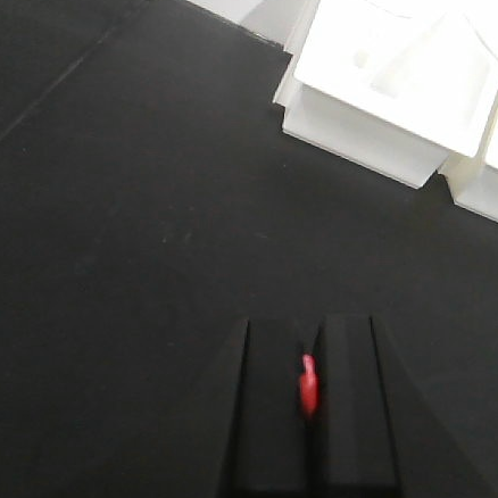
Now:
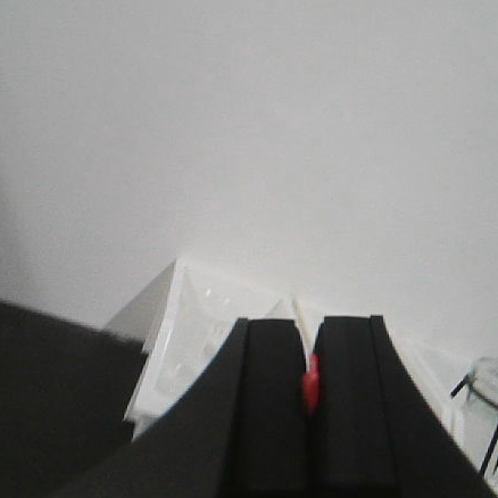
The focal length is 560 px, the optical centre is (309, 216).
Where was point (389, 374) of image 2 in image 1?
on the gripper
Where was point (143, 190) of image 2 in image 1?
out of view
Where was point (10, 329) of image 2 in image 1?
out of view
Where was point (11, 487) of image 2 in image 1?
[161, 138]
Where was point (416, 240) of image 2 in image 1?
out of view
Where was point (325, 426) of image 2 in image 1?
on the gripper
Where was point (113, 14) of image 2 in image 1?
out of view
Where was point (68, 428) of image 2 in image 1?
[216, 100]
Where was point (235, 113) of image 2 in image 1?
out of view
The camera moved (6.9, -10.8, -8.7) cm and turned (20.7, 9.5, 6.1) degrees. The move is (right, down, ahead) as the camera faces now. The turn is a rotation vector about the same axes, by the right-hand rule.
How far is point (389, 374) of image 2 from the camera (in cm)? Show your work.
Same point in image 1: it moves with the camera, so can't triangulate
Estimated depth ≈ 9.8 cm
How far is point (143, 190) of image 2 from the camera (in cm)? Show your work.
Same point in image 1: out of view, so can't triangulate
Estimated depth ≈ 66.8 cm
